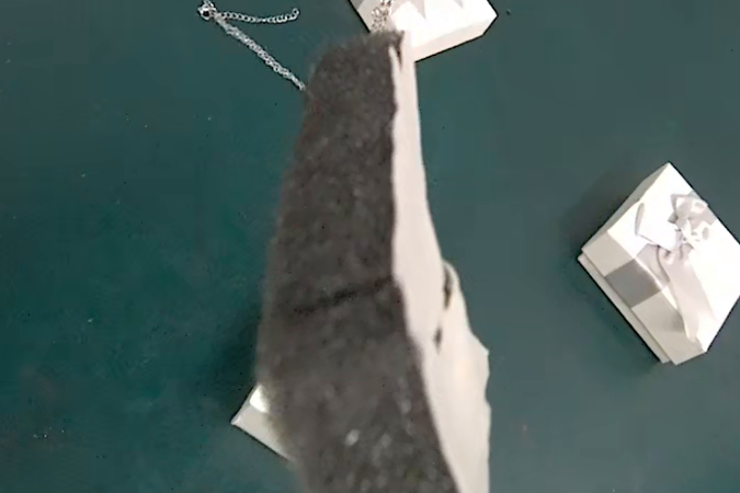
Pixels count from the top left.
Is the box at column 670, row 265 too broad to fit between fingers with a 5in opening? Answer yes or no.
no
left or right: which way should the box at column 670, row 265 move to be centred horizontally in the shot?
left
